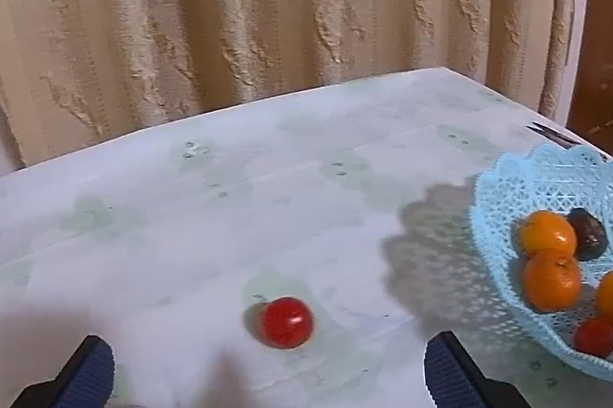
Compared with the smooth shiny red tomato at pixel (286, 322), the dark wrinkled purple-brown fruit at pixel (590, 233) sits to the right in the photo.
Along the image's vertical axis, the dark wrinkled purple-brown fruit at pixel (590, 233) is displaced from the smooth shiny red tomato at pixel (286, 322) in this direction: up.
